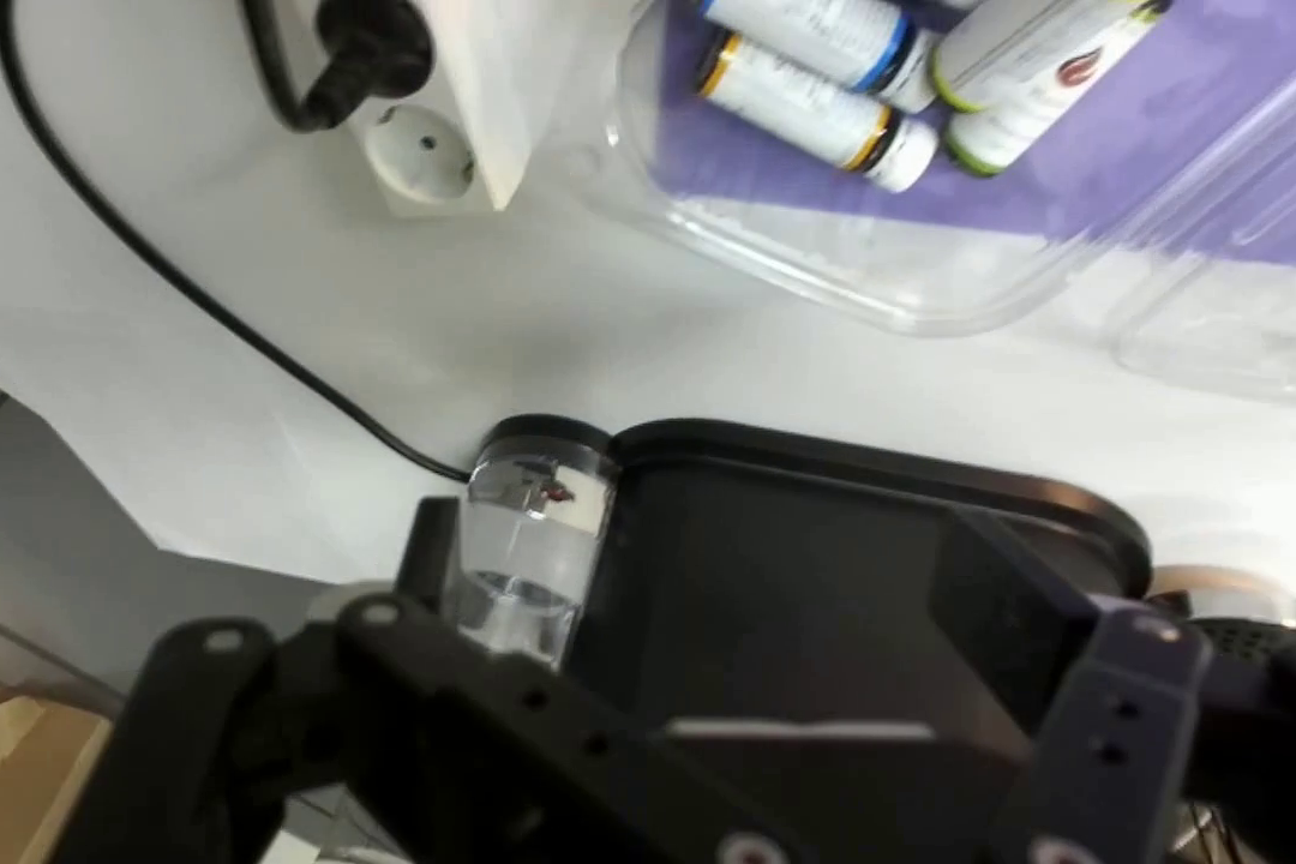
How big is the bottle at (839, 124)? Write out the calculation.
Actual span ≈ 7.7 cm
Edge pixels: (704, 60), (925, 166)
Apparent span = √((925 - 704)² + (166 - 60)²) = 245 px
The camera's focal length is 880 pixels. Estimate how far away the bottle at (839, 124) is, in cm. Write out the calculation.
Depth = focal length × actual span / apparent span = 880 × 7.7 / 245 = 27.7 cm
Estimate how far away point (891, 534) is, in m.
0.42
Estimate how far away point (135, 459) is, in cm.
67.4
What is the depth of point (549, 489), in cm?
46.5
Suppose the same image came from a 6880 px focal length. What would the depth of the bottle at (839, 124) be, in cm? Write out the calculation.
Depth = focal length × actual span / apparent span = 6880 × 7.7 / 245 = 216.2 cm
